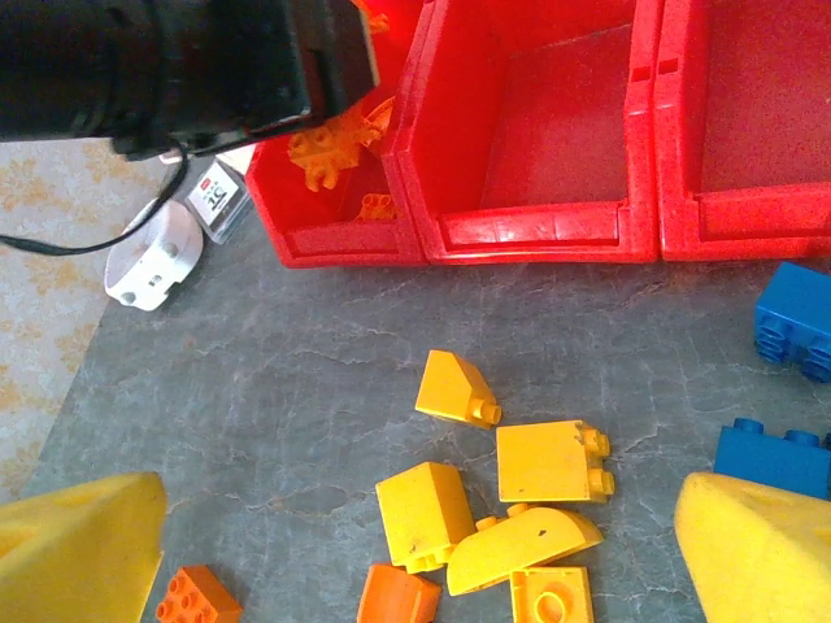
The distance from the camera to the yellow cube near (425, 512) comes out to 233 millimetres.
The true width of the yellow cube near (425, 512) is 41 millimetres.
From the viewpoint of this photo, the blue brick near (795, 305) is 172 millimetres away.
